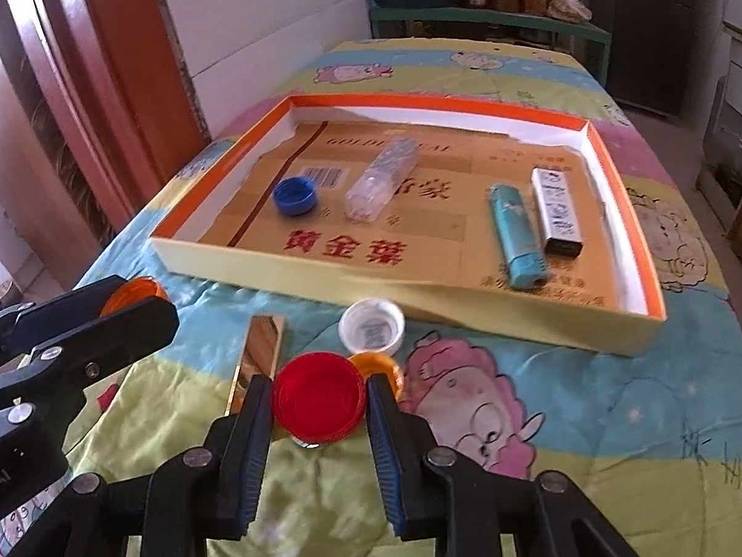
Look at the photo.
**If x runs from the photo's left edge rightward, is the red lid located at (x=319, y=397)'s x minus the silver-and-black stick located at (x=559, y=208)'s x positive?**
No

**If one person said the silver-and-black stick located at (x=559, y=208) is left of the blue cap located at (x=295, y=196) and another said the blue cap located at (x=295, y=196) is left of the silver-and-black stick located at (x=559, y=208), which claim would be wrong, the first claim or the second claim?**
The first claim

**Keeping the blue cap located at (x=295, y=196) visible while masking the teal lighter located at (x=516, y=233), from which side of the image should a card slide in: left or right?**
Right

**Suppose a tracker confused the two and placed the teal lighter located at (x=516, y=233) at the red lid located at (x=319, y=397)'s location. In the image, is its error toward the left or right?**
Left

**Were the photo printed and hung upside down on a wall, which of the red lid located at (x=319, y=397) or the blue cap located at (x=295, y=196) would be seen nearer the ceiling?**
The red lid

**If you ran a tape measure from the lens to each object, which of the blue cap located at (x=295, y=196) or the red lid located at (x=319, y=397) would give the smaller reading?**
The red lid

